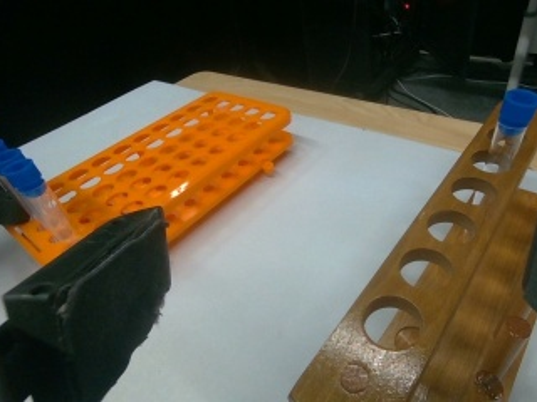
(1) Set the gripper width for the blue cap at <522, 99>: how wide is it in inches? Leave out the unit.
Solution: 0.6
